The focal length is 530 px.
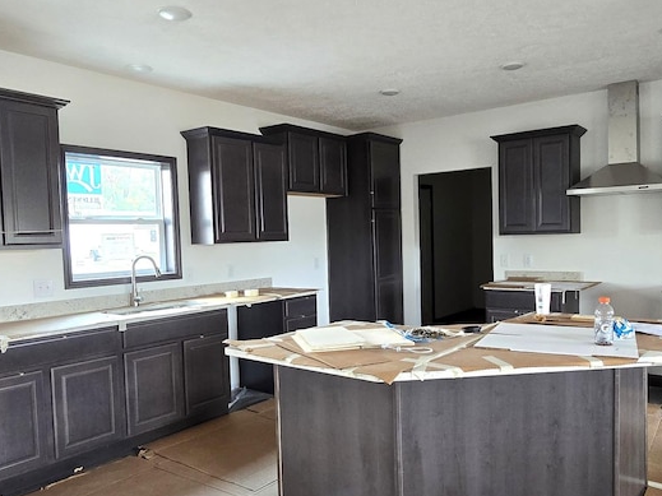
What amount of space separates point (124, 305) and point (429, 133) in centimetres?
360

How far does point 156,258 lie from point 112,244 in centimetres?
38

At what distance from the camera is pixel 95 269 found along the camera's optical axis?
4011 millimetres

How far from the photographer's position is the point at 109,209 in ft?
13.5

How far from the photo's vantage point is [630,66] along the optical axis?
408 cm

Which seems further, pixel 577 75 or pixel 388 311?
pixel 388 311

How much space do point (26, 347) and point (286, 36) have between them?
2.35 meters

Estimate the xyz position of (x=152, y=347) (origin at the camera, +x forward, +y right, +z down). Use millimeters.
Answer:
(3619, -1197, 670)

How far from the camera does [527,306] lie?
4.57 meters

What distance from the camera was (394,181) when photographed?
5976 mm

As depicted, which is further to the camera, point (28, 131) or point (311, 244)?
point (311, 244)

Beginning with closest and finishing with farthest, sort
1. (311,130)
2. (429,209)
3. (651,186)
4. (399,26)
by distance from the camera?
(399,26)
(651,186)
(311,130)
(429,209)

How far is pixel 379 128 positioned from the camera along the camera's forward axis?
622 centimetres

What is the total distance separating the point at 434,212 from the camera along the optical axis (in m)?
7.54

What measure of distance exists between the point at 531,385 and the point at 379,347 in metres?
0.65

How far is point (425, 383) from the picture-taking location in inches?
81.5

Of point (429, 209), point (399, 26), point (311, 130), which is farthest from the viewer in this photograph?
point (429, 209)

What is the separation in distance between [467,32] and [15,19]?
8.47 feet

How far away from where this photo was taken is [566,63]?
13.0 feet

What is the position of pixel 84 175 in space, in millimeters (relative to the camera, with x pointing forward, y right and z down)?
(3975, -1779, -523)

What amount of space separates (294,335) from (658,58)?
341 centimetres

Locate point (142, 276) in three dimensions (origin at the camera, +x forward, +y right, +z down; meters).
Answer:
(4.23, -1.47, 0.22)

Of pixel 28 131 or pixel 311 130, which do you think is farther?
pixel 311 130
